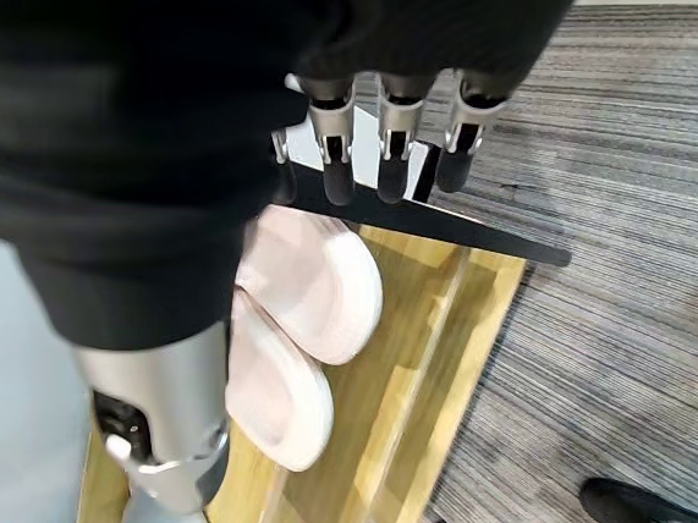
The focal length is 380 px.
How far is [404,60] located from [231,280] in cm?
4.9

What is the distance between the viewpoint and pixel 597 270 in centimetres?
59.2

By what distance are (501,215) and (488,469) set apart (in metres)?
0.431

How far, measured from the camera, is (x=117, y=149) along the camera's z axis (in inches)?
1.65

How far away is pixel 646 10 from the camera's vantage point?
58.2 centimetres

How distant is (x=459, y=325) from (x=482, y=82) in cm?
54.6

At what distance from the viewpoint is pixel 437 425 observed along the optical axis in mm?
635

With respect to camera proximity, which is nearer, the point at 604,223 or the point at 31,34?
the point at 31,34

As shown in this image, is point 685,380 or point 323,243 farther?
point 685,380

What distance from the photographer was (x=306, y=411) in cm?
27.3

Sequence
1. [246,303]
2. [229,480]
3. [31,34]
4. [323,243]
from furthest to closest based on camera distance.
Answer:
1. [229,480]
2. [246,303]
3. [323,243]
4. [31,34]

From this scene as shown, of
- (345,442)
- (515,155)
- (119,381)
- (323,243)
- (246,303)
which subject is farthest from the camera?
(515,155)

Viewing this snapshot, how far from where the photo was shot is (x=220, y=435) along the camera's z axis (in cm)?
7.8

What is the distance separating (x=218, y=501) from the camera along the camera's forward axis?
15.32 inches

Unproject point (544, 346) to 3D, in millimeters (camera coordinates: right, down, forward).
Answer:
(304, 134, 626)

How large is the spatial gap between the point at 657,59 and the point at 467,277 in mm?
391

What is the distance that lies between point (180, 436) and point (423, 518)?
81.4 centimetres

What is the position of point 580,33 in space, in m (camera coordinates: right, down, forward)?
(0.354, -0.350, 0.636)

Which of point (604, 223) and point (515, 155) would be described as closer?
point (604, 223)

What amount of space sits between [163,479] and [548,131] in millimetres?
725

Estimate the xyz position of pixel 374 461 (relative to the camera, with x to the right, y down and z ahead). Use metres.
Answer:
(0.031, 0.244, 0.466)

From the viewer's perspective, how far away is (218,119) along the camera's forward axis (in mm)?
48

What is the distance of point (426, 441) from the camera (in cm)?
63.9
